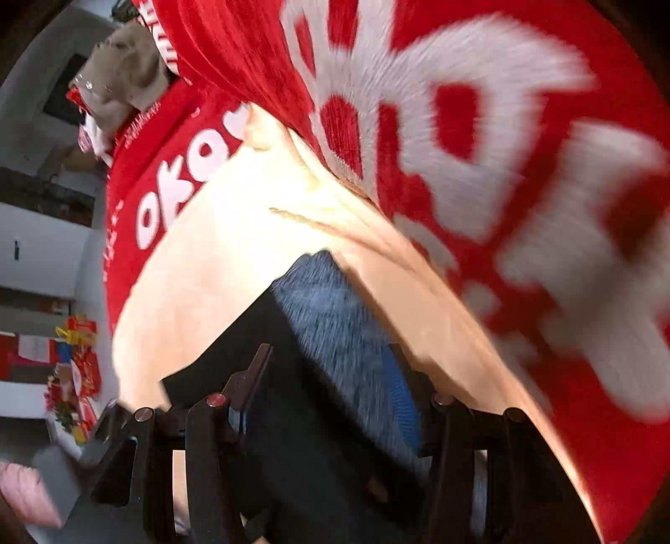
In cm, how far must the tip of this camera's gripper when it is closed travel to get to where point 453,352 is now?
8.6

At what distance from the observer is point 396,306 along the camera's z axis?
0.174 meters

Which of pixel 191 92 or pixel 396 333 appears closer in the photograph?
pixel 396 333

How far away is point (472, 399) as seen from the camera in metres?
0.140

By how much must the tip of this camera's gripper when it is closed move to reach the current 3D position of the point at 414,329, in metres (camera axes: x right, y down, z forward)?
(0.059, -0.009, 0.037)

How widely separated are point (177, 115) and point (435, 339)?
67.6 centimetres

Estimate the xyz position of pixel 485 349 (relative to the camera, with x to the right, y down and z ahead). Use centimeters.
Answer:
(10.3, 4.0, 14.2)

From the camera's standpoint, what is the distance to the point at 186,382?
0.186 metres

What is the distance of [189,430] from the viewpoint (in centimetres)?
6.0

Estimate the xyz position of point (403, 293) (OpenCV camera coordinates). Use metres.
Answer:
(0.053, 0.004, 0.174)

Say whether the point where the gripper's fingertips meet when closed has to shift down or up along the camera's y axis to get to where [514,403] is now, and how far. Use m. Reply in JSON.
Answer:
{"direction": "down", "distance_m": 0.040}

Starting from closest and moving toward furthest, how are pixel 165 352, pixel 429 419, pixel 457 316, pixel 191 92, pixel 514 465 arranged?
pixel 514 465
pixel 429 419
pixel 457 316
pixel 165 352
pixel 191 92

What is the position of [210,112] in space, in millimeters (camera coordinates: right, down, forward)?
(-211, -321, 357)

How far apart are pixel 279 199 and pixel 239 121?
0.191 m

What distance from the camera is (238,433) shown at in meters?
0.065

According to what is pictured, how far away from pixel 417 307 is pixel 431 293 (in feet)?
0.044

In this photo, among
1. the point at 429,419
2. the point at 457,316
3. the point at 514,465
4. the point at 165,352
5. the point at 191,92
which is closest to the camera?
the point at 514,465

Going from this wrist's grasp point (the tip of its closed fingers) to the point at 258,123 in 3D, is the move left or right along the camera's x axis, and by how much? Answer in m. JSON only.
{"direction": "left", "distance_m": 0.079}

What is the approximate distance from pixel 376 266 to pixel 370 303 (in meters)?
0.027

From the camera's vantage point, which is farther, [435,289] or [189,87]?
[189,87]

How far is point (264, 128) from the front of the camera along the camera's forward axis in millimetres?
244

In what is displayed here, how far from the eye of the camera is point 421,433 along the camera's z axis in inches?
2.49

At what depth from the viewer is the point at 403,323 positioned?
0.558 feet

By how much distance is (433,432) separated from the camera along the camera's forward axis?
64 millimetres

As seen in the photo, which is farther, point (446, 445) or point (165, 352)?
point (165, 352)

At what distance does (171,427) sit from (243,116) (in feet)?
1.250

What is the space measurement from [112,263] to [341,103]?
19.56 inches
